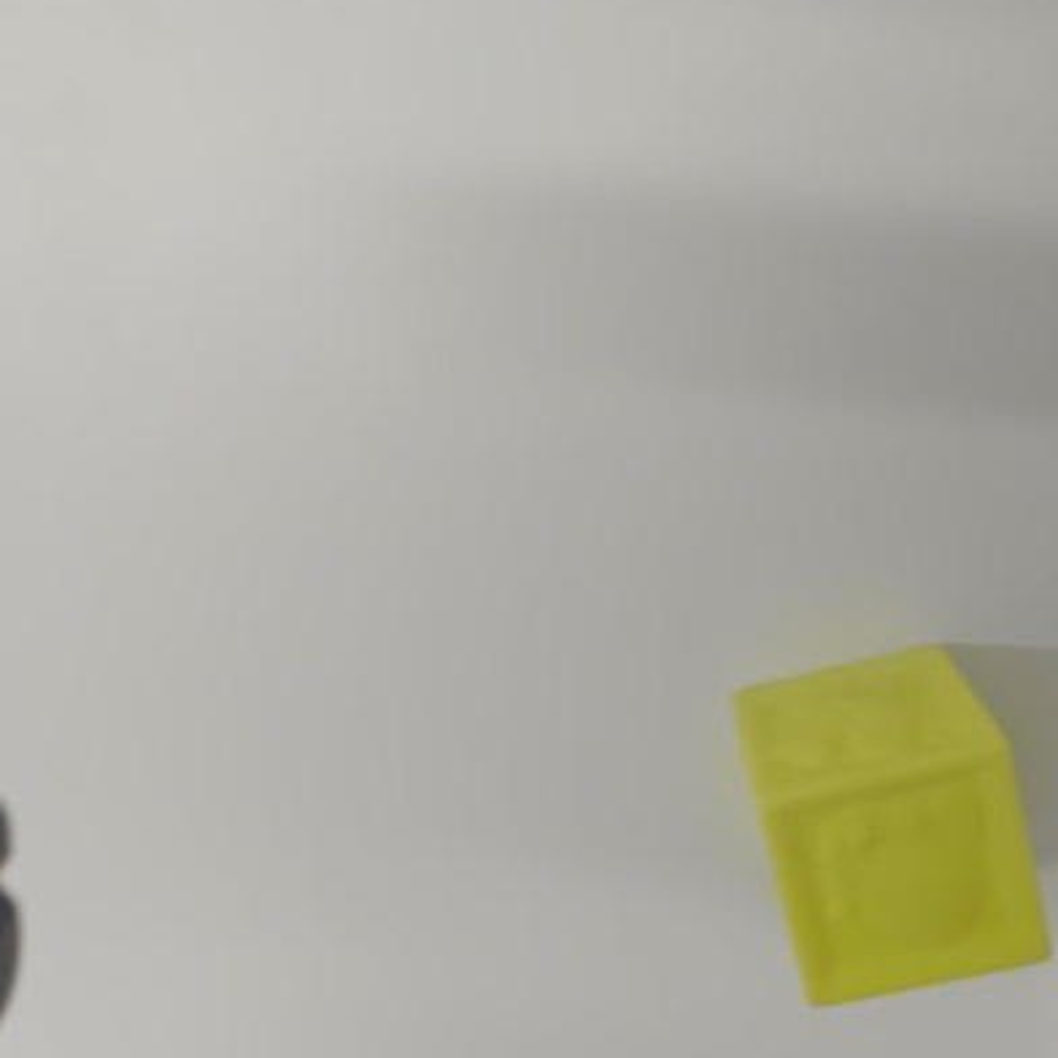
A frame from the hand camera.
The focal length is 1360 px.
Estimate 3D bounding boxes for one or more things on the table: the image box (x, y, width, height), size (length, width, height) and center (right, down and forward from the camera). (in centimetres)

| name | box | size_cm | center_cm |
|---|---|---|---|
| yellow cube | [734, 648, 316, 356] | [5.8, 5.4, 5.2] | [8.2, 6.6, 32.2] |

